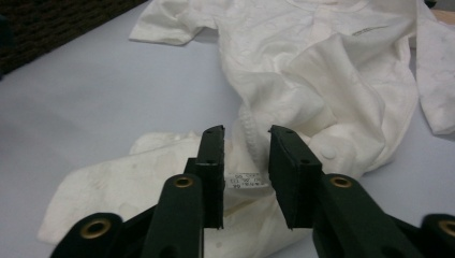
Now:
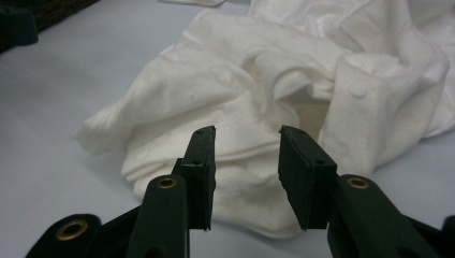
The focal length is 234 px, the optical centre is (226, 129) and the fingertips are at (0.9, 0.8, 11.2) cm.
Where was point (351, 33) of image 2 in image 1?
[300, 72]
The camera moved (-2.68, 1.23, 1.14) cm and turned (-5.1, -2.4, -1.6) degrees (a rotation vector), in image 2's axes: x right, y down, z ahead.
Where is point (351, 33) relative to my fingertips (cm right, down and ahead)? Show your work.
In image 1: (300, 72)
Lens distortion: small
Corrected for the turn = (300, 72) rotated by (5.1, 2.4, 1.6) degrees = (315, 51)
Disparity in x = 315 - 351 = -36 px
Pixels from centre = 315 - 226 = 89 px
Depth = (focal length · move right - pixels from centre · move ahead) / disparity = (234 · (-2.68) - 89 · 1.14) / (-36) = (-627.12 - 101.46) / (-36) = -728.58 / (-36) = 20.2 cm
Right of the camera ≈ 10.9 cm
Down from the camera ≈ -8.4 cm
Offset = (right, down, depth) - fingertips = (10.9, -8.4, 20.2) - (0.9, 0.8, 11.2) = (10.0, -9.2, 9.0) cm
Is that point where the fingertips would close? no
